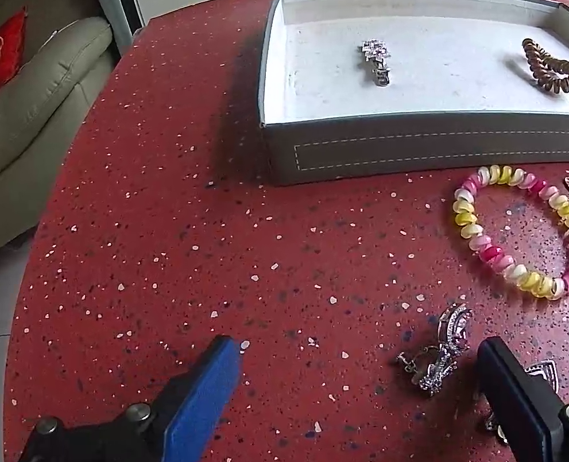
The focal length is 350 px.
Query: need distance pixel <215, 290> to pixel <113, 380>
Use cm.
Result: 6.2
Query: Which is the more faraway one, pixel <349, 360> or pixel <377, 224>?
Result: pixel <377, 224>
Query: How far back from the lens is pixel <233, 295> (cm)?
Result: 14.2
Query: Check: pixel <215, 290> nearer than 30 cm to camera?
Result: Yes.
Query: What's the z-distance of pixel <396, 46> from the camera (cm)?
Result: 23.2
